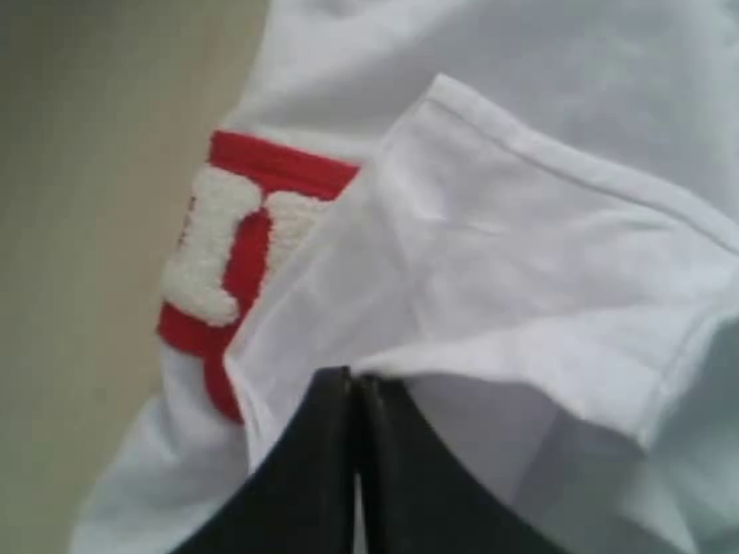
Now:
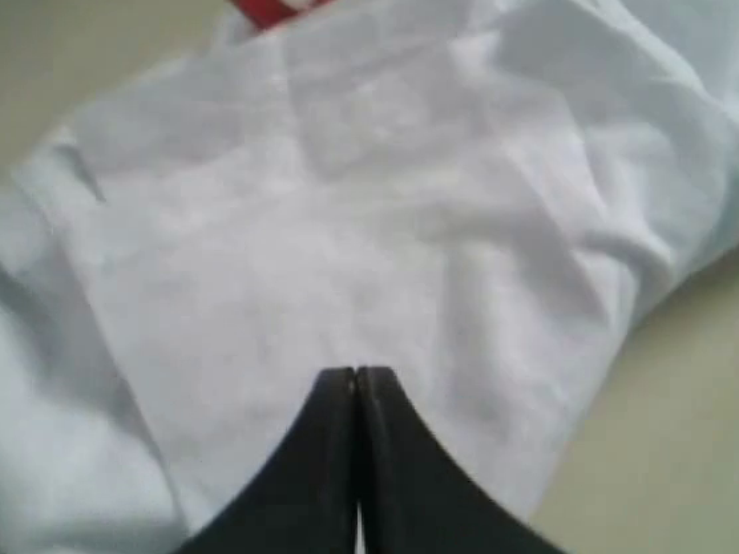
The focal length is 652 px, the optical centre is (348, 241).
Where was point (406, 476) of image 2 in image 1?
on the gripper
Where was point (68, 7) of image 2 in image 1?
out of view
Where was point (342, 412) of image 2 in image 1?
on the gripper
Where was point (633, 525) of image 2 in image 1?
out of view
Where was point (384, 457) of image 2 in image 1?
on the gripper
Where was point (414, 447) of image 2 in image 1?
on the gripper
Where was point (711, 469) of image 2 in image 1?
out of view
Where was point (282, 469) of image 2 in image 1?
on the gripper
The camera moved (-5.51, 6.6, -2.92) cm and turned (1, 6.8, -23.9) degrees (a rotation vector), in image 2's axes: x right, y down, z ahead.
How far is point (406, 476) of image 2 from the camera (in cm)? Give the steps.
In image 1: it moves with the camera, so can't triangulate
Depth ≈ 8.0 cm
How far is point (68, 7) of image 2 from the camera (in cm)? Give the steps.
In image 1: out of view, so can't triangulate
Depth ≈ 27.6 cm
